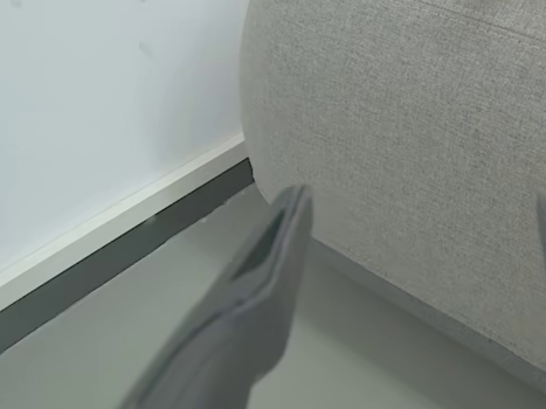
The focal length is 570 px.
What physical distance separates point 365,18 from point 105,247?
35.0 cm

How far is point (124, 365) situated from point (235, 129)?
0.866 ft

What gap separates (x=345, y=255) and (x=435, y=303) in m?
0.083

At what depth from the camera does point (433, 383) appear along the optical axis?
1.570 feet

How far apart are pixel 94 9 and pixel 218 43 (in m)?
0.129

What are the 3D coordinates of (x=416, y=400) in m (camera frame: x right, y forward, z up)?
(0.121, 0.472, -0.167)

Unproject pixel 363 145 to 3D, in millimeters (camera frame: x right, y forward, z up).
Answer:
(60, 372, 39)

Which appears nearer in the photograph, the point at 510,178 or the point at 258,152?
the point at 510,178

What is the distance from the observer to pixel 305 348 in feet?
1.713

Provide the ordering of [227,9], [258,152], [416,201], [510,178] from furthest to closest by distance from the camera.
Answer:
1. [227,9]
2. [258,152]
3. [416,201]
4. [510,178]

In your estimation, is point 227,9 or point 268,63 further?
point 227,9

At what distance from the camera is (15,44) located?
0.458 m

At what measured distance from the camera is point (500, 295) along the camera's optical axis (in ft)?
1.135

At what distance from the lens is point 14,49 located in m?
0.459

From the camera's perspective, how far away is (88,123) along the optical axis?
52.8 centimetres

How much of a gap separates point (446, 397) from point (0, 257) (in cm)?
38.6

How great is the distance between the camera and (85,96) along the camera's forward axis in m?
0.516

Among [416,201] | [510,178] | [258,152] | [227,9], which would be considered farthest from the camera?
[227,9]

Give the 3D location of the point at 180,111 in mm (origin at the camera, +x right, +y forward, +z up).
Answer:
(-86, 589, 92)

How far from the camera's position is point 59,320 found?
57.2 cm

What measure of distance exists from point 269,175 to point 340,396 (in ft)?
0.644

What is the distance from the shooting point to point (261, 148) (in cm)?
45.3
